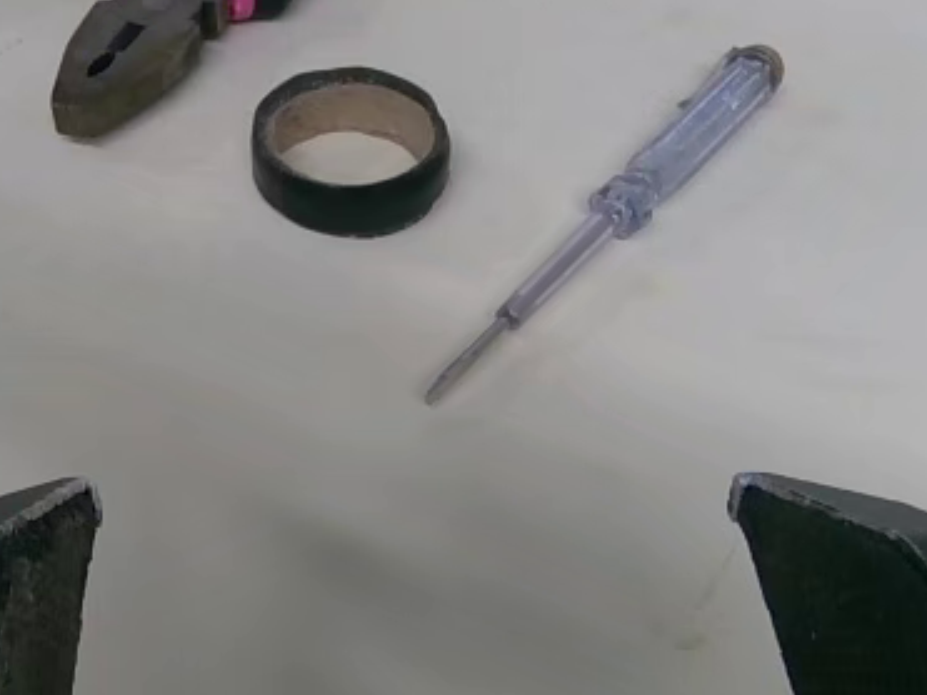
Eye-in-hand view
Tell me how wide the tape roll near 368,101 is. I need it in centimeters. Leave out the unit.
4.1
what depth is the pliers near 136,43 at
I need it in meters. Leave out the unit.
0.222
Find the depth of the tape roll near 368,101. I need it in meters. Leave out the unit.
0.218
